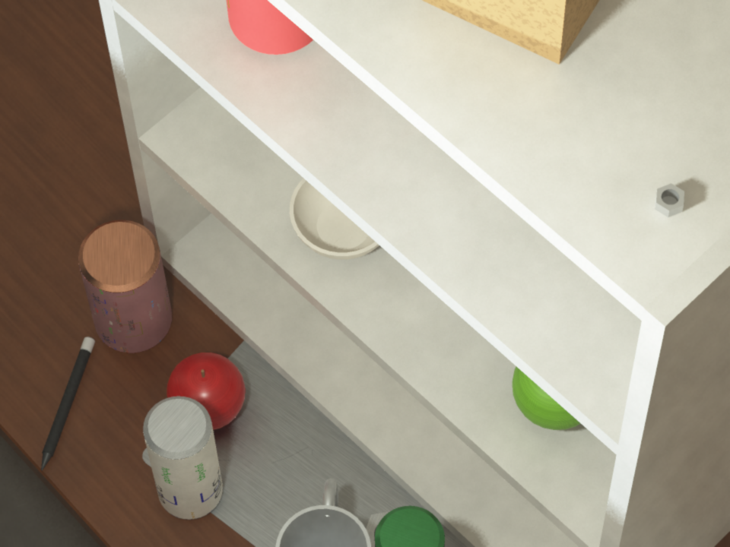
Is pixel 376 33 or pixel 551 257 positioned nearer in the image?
pixel 376 33

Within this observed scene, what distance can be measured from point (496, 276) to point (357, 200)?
0.11 metres

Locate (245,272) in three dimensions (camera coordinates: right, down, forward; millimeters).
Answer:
(-101, -1, 2117)

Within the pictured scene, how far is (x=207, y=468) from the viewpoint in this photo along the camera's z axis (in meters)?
1.96

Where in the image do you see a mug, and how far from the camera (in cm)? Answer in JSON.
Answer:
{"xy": [324, 525], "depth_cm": 196.6}

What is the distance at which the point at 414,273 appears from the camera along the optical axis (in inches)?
66.19

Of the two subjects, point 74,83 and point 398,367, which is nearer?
point 398,367

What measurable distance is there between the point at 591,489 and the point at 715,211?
400 mm

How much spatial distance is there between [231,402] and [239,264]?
0.14 meters

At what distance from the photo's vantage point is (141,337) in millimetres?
2075

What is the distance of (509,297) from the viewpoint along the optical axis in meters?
1.66

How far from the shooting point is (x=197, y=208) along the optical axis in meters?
2.12

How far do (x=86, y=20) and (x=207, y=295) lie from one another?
0.31m

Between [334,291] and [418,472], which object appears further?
[418,472]

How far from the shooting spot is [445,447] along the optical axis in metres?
2.04

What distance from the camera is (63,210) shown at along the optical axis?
2.17 metres

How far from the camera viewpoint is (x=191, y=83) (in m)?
1.95

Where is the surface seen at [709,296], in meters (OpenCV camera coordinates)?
(0.201, 0.014, 1.455)
